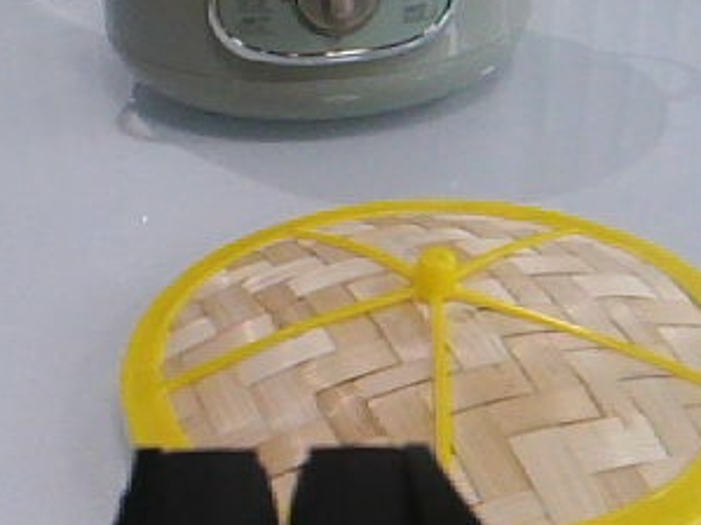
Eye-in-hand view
I'd like the distance from the camera to the spot at pixel (683, 462).
A: 35.1 cm
B: 53.8 cm
=> A
What's the depth to the spot at pixel (627, 155)?
A: 58.4 cm
B: 95.0 cm
C: 36.0 cm
D: 22.1 cm
=> A
the spot at pixel (535, 78) further from lens than the spot at pixel (308, 310)
A: Yes
B: No
=> A
What's the range from the camera to the spot at pixel (699, 495)?
A: 19.5 cm
B: 11.1 cm
C: 34.2 cm
=> C
What depth would a depth sensor at the camera report for the spot at pixel (676, 24)?
A: 74.9 cm
B: 45.8 cm
C: 28.0 cm
=> A
